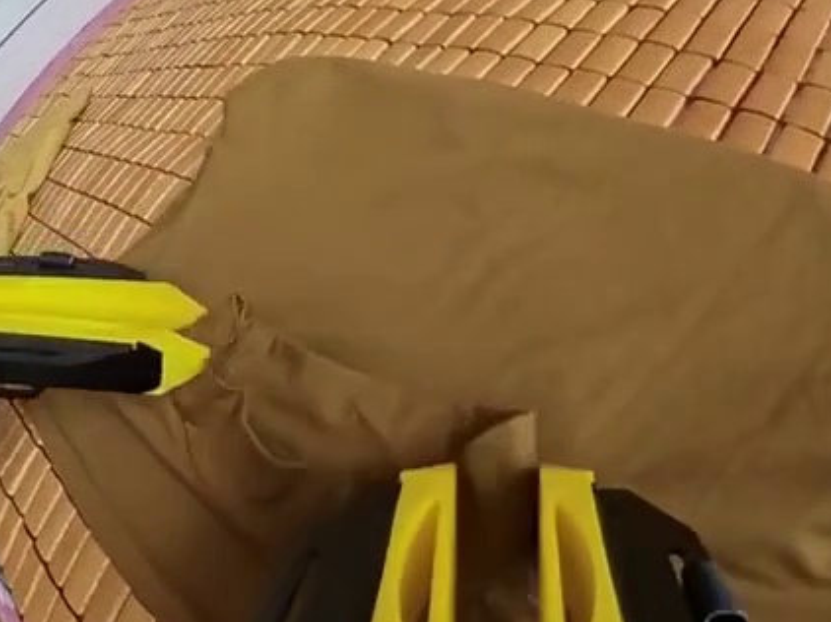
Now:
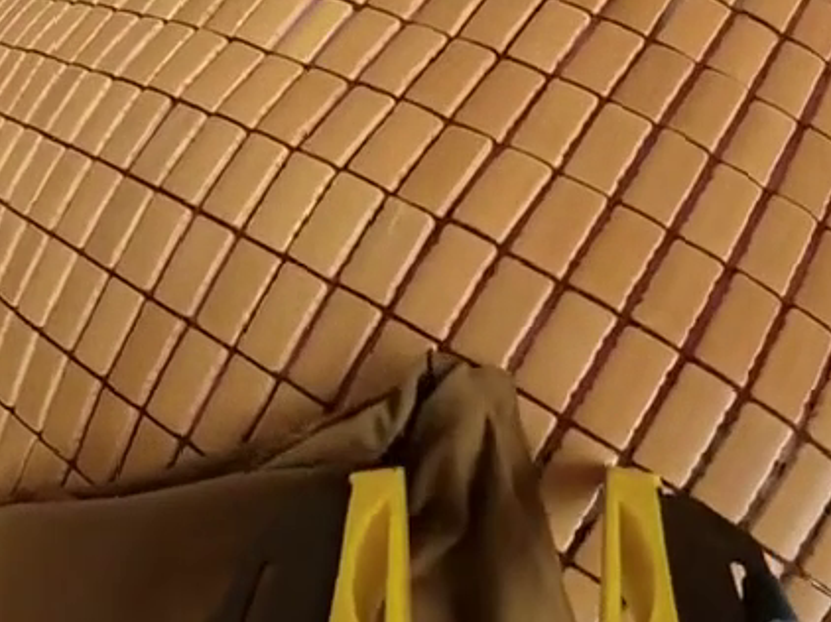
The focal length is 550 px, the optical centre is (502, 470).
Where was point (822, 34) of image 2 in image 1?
out of view
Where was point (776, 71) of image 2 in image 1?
out of view
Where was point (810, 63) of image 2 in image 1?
out of view
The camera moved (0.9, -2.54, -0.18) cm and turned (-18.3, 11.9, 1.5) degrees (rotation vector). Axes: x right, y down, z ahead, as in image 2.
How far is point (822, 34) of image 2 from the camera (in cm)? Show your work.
In image 1: out of view, so can't triangulate
Estimated depth ≈ 18.0 cm
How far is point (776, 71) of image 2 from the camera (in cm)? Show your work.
In image 1: out of view, so can't triangulate
Estimated depth ≈ 18.3 cm
